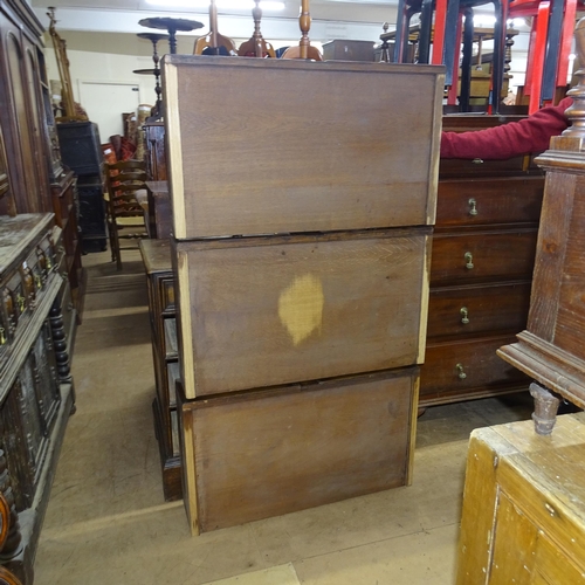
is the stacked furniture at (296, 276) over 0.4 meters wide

Yes.

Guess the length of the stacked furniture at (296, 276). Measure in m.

1.5 meters end to end.

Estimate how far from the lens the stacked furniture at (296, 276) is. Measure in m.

2.7 meters from the camera.

